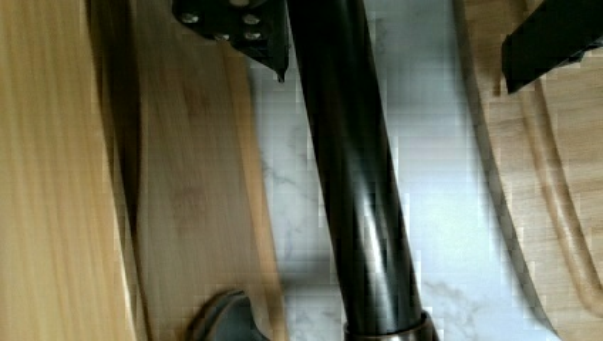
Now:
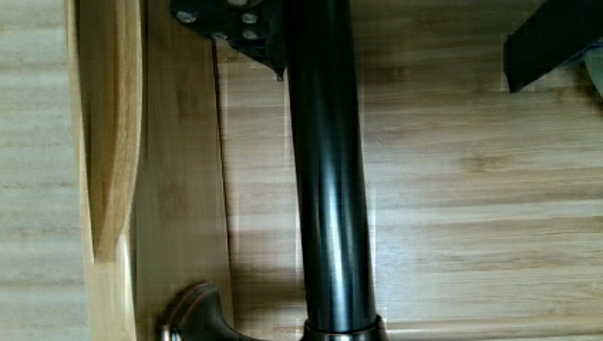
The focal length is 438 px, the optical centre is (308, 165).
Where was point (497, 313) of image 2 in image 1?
out of view
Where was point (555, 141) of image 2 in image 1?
out of view
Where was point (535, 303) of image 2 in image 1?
out of view
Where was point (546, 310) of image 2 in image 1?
out of view
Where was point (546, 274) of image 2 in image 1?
out of view
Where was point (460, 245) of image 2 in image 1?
out of view
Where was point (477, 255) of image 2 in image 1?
out of view
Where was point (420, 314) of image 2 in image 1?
out of view
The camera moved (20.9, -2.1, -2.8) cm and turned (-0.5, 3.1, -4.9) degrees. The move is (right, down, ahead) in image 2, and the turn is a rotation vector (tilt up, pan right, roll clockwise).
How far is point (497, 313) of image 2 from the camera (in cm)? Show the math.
In image 1: out of view, so can't triangulate
Depth ≈ 20.3 cm
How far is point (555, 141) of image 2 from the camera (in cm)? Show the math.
In image 1: out of view, so can't triangulate
Depth ≈ 20.0 cm
